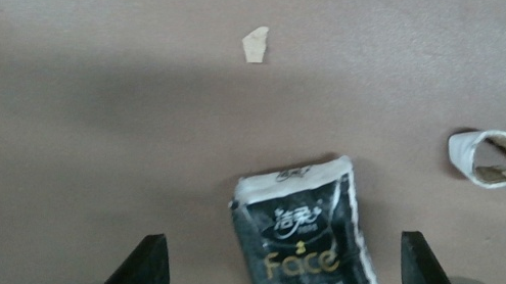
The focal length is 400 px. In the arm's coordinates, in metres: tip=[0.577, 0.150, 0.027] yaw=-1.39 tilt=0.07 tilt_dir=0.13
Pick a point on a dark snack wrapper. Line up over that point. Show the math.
Dark snack wrapper: pixel (305, 258)
Spot straight below the gripper: (285, 240)
Gap right in the image ≈ 0.008 m
Gap up in the image ≈ -0.008 m
Image right, in the arm's axes = (cos(yaw), sin(yaw)) = (cos(-1.39), sin(-1.39)) = (0.180, -0.984)
Image up, in the arm's axes = (-sin(yaw), cos(yaw)) = (0.984, 0.180)
Move = gap right × image right + gap up × image up = 0.008 × (0.180, -0.984) + (-0.008) × (0.984, 0.180) = (-0.006, -0.009) m
Goal = tip + move = (0.577, 0.150) + (-0.006, -0.009) = (0.571, 0.141) m
Distance to move = √((-0.006)² + (-0.009)²) = 0.011 m
Lined up already (within 0.02 m)? 0.011 < 0.02, so yes
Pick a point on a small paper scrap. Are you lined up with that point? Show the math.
Small paper scrap: pixel (254, 44)
Spot straight below the gripper: (285, 240)
Gap right in the image ≈ -0.015 m
Gap up in the image ≈ 0.084 m
Image right, in the arm's axes = (cos(yaw), sin(yaw)) = (cos(-1.39), sin(-1.39)) = (0.180, -0.984)
Image up, in the arm's axes = (-sin(yaw), cos(yaw)) = (0.984, 0.180)
Move = gap right × image right + gap up × image up = -0.015 × (0.180, -0.984) + 0.084 × (0.984, 0.180) = (0.080, 0.030) m
Goal = tip + move = (0.577, 0.150) + (0.080, 0.030) = (0.657, 0.180) m
Distance to move = √(0.080² + 0.030²) = 0.085 m
Lined up (within 0.02 m)? 0.085 ≥ 0.02, so no
